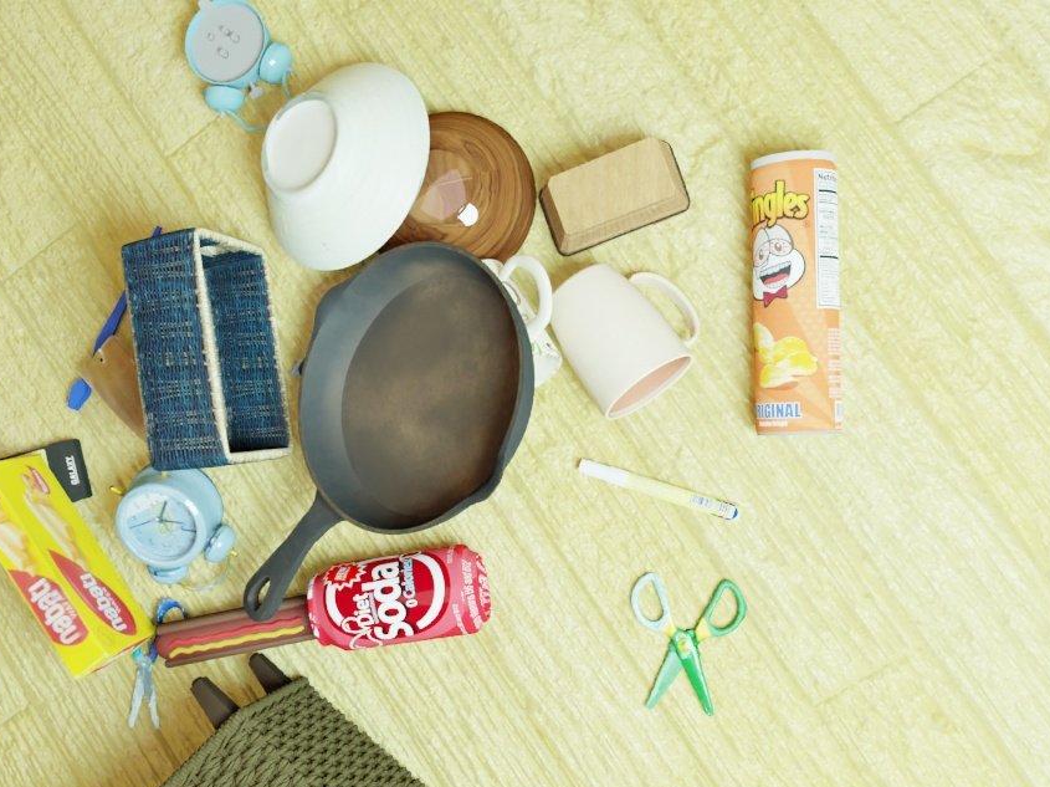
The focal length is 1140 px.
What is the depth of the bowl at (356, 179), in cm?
92.8
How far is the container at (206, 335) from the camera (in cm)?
94.9
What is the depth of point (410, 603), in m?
0.916
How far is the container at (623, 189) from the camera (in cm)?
90.7
